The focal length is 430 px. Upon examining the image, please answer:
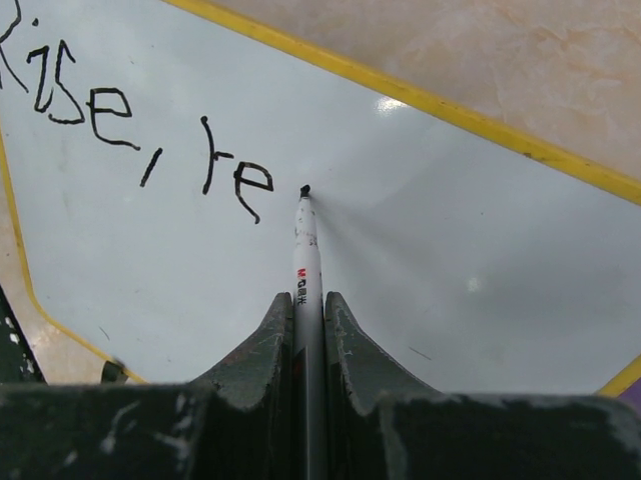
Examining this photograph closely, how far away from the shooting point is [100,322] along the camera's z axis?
0.325 meters

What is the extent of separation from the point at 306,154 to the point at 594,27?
32.2cm

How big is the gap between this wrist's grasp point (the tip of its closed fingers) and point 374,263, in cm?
4.3

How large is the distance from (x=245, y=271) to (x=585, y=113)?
0.299 metres

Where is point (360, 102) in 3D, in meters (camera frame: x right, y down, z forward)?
(0.014, -0.048, 0.151)

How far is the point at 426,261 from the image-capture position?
17.1cm

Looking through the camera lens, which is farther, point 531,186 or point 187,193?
point 187,193

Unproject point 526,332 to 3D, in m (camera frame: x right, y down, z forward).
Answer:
(0.083, 0.037, 0.172)

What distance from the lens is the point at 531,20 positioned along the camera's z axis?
0.359m

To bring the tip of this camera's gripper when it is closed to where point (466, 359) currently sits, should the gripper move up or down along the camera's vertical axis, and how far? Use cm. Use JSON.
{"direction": "down", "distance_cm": 3.1}

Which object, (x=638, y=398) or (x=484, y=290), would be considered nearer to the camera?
(x=484, y=290)

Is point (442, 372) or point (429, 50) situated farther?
point (429, 50)

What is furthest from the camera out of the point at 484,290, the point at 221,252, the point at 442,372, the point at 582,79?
the point at 582,79

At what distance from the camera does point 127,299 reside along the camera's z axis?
0.954ft

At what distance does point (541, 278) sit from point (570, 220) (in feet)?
0.083

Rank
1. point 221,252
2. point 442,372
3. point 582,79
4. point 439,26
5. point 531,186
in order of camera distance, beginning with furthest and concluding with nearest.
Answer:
point 439,26 > point 582,79 > point 221,252 > point 442,372 > point 531,186

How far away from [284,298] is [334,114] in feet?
0.228

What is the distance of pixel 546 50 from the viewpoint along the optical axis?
1.156ft

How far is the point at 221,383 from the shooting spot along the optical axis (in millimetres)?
77

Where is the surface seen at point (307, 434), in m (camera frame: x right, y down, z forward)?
(-0.003, 0.040, 0.088)

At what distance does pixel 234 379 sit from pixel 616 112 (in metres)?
0.378

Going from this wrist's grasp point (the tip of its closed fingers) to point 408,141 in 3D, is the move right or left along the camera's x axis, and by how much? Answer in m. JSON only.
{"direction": "right", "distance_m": 0.033}

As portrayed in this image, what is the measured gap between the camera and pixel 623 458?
32mm

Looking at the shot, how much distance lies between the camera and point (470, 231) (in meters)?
0.160

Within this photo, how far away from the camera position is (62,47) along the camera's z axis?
0.203 m

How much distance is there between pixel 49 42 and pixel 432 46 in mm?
289

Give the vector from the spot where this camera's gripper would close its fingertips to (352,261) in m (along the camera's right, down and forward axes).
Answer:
(0.016, -0.012, 0.039)
